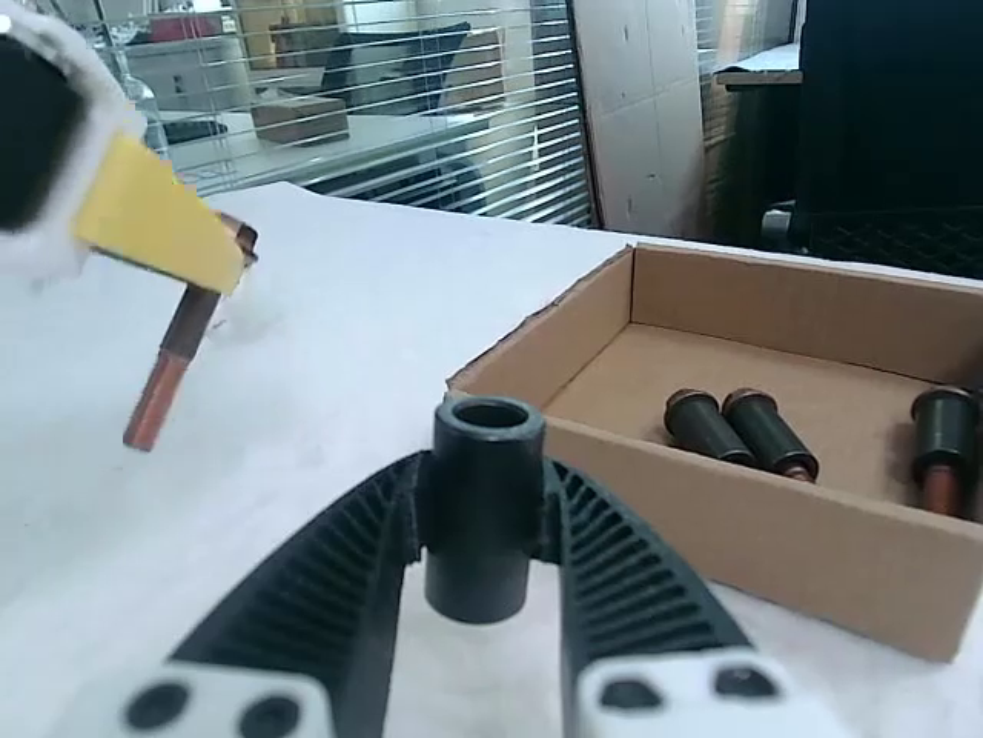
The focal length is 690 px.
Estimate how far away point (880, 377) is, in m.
0.28
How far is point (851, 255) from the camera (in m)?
0.68
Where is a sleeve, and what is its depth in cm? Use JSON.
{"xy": [487, 515], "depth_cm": 11.7}
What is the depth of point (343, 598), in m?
0.09
